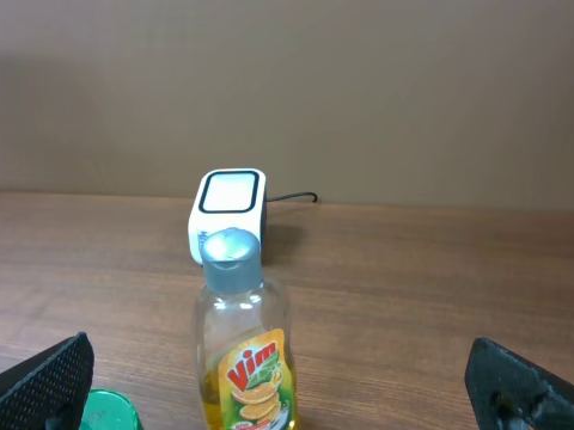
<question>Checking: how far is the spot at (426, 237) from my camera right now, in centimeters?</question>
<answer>52.8 cm</answer>
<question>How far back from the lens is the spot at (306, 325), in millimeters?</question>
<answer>382 mm</answer>
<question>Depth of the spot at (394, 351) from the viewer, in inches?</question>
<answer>13.6 in</answer>
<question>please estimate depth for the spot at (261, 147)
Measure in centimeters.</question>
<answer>63.5 cm</answer>
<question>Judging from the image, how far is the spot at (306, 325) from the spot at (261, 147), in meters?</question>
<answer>0.340 m</answer>
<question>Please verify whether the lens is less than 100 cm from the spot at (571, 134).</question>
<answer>yep</answer>
